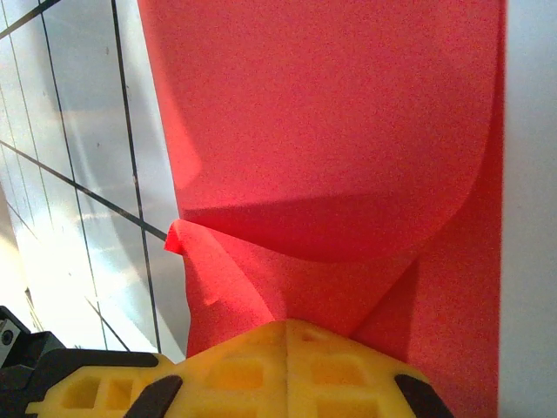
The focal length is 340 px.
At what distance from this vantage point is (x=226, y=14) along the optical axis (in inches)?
3.32

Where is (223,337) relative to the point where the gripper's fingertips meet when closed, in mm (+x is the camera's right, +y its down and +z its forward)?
(-21, 9, 26)

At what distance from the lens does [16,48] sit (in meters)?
0.249

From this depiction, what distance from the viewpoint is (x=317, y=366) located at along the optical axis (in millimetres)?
70

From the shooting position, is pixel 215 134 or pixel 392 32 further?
pixel 215 134

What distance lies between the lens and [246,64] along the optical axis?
0.274ft

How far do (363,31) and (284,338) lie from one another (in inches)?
2.55

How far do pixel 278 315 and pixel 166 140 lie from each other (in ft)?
0.232

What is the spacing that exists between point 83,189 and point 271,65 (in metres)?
0.176

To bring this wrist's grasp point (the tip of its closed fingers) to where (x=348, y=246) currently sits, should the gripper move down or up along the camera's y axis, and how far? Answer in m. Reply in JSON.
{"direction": "up", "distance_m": 0.027}

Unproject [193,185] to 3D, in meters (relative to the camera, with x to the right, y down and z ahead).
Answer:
(-0.028, -0.009, 0.113)

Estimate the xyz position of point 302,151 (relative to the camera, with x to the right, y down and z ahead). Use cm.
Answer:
(0.5, -1.4, 7.7)

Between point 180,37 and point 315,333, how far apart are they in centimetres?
9.0

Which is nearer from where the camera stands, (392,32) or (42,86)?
(392,32)

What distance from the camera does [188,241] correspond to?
12.0 centimetres

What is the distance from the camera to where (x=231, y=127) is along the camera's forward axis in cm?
9.3

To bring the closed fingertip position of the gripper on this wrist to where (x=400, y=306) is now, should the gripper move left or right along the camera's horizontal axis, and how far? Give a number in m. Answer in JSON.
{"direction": "right", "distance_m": 0.022}

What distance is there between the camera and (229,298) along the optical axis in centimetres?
11.1

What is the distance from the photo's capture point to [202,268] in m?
0.118

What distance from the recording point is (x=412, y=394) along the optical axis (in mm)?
57

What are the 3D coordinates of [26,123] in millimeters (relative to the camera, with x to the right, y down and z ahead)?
(-213, -76, 287)

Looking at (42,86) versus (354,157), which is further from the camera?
(42,86)

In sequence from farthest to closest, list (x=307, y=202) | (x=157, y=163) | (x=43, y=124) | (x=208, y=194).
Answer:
(x=43, y=124) > (x=157, y=163) > (x=208, y=194) > (x=307, y=202)

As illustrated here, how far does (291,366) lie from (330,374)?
10mm

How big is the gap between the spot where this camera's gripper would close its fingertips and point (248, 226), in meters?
0.032

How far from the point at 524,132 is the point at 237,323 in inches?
3.64

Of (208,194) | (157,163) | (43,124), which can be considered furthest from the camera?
(43,124)
